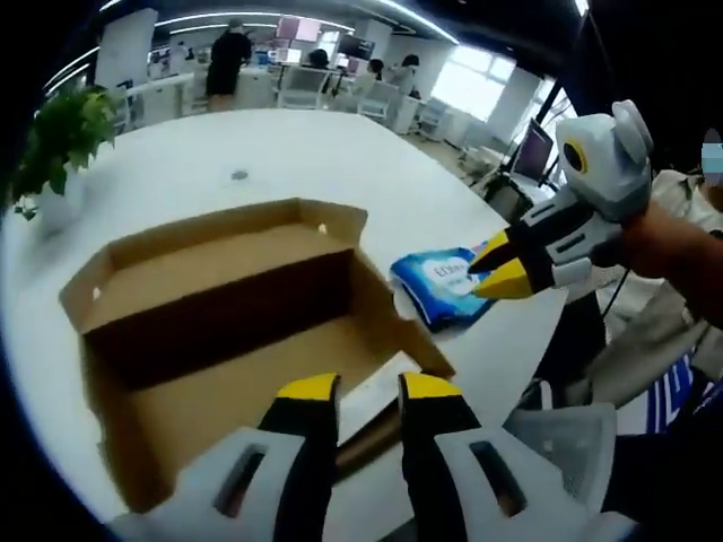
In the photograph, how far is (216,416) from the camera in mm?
155

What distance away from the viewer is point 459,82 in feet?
11.665

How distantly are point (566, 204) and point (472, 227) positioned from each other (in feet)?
1.354

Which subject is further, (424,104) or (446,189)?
(424,104)

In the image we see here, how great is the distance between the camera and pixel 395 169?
62.5 cm

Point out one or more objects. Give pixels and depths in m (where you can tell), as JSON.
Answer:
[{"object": "potted plant", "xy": [61, 130]}, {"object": "blue wipes pack", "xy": [444, 282], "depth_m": 0.308}, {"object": "brown cardboard shoe box", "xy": [215, 339], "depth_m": 0.187}]

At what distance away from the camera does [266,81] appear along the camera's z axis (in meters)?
1.902

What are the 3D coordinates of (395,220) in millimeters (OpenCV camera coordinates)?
(49, -92, 446)

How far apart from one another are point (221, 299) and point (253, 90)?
294.5 cm

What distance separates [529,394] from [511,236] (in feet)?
2.226

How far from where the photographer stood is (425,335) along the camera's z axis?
0.621 feet

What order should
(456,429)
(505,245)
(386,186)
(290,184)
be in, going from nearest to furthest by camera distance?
(456,429) < (505,245) < (290,184) < (386,186)

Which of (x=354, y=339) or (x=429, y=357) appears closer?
(x=429, y=357)

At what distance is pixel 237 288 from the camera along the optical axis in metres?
0.172

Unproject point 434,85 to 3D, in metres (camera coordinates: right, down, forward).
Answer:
(1.307, -3.734, 3.653)

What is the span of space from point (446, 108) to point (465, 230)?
4.532 meters

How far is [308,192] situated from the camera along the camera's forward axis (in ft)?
1.386

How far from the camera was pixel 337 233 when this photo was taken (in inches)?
10.44
